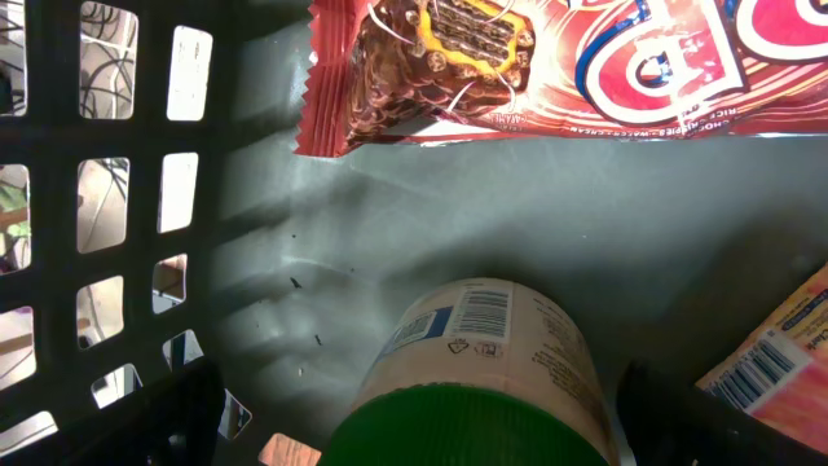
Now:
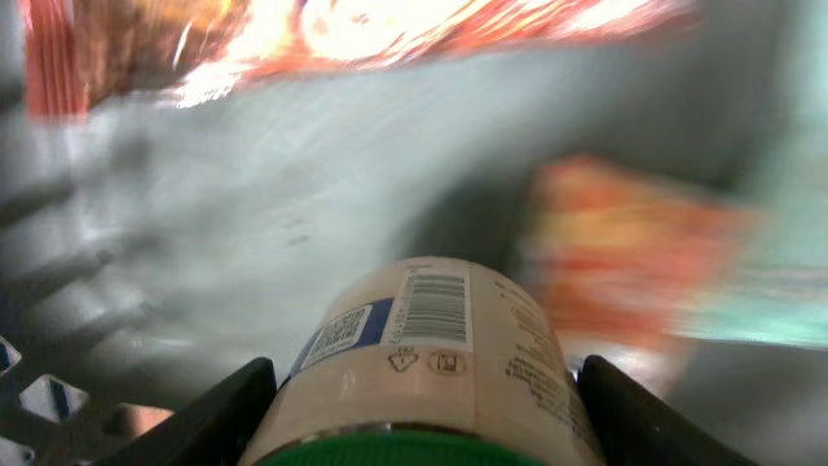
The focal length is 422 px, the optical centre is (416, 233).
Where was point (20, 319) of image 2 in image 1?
[214, 326]
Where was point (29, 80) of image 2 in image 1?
[302, 122]
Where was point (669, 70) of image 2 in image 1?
out of view
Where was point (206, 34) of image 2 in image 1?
[477, 97]
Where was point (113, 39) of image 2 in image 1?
[392, 95]
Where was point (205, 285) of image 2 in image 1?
[378, 331]
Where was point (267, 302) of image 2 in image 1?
hidden
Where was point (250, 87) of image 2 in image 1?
[475, 147]
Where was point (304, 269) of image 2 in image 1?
hidden
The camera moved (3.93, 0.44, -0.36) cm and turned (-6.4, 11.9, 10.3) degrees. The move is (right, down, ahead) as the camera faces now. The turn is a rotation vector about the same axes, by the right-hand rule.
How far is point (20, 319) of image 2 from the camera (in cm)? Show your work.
Match in image 1: (214, 326)
Lens distortion: small
With the camera's turn undone = (214, 326) rotated by (6.4, -11.9, -10.3) degrees = (119, 333)
Parallax in x = 119 - 20 = 99 px
Pixels from centre = 119 - 416 = -297 px
Depth = (focal length * move right - pixels from centre * move ahead) / parallax = (422 * 3.93 - (-297) * (-0.36)) / 99 = (1658.46 - 106.92) / 99 = 1551.54 / 99 = 15.7 cm
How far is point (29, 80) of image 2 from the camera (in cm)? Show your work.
Match in image 1: (302, 122)
Lens distortion: small
With the camera's turn undone = (302, 122) rotated by (6.4, -11.9, -10.3) degrees = (169, 91)
Parallax in x = 169 - 29 = 140 px
Pixels from centre = 169 - 416 = -247 px
Depth = (focal length * move right - pixels from centre * move ahead) / parallax = (422 * 3.93 - (-247) * (-0.36)) / 140 = (1658.46 - 88.92) / 140 = 1569.54 / 140 = 11.2 cm
